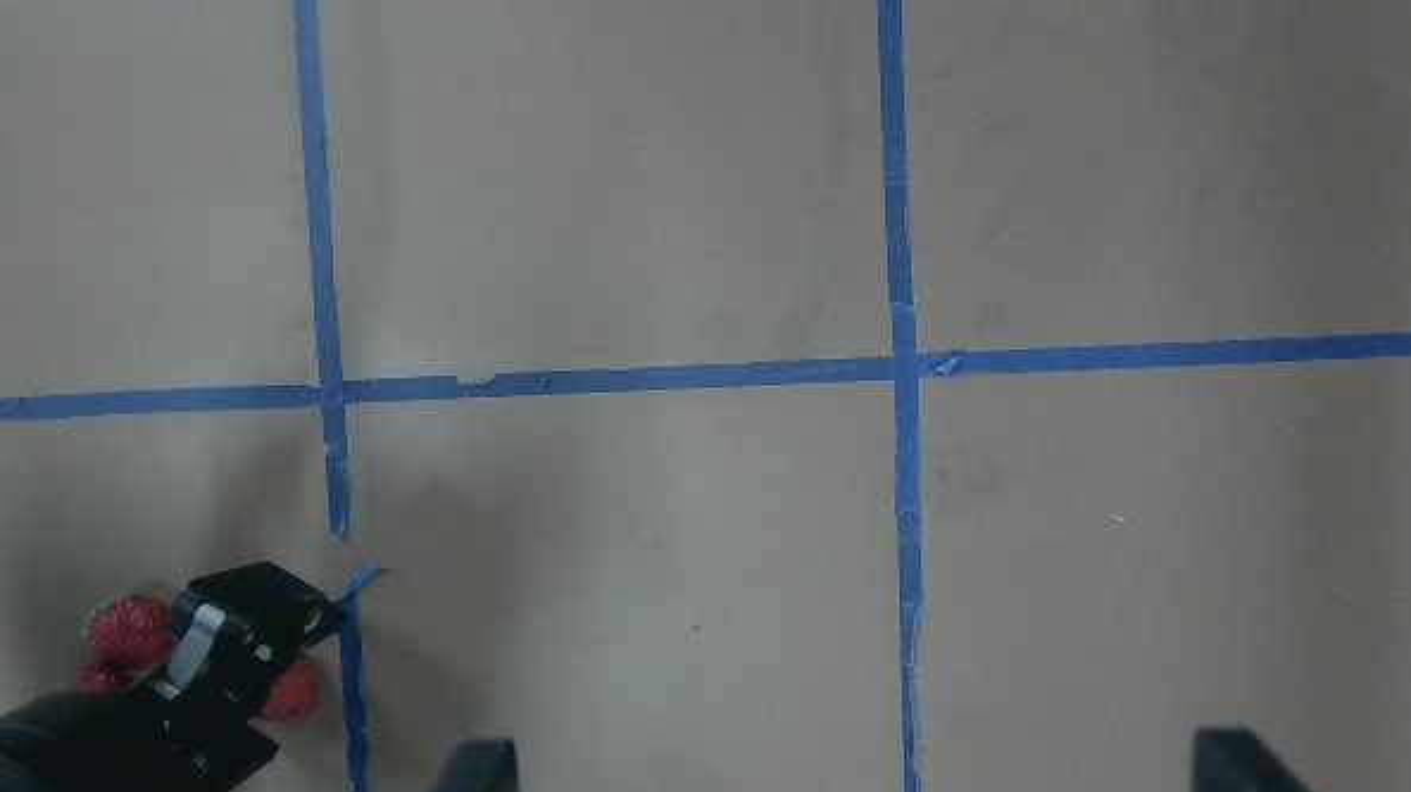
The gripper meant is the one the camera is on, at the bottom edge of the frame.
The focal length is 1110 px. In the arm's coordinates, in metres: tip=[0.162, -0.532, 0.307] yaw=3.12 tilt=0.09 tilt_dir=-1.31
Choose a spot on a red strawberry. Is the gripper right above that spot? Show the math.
Red strawberry: pixel (129, 638)
Where the gripper would land: (820, 485)
Error right in the image ≈ -0.286 m
Error up in the image ≈ -0.055 m
Image right, in the arm's axes = (cos(yaw), sin(yaw)) = (cos(3.12), sin(3.12)) = (-1.000, 0.022)
Image up, in the arm's axes = (-sin(yaw), cos(yaw)) = (-0.022, -1.000)
Move = error right × image right + error up × image up = -0.286 × (-1.000, 0.022) + (-0.055) × (-0.022, -1.000) = (0.287, 0.049) m
Goal = tip + move = (0.162, -0.532) + (0.287, 0.049) = (0.449, -0.483) m
Distance to move = √(0.287² + 0.049²) = 0.291 m
Lined up (within 0.02 m)? 0.291 ≥ 0.02, so no
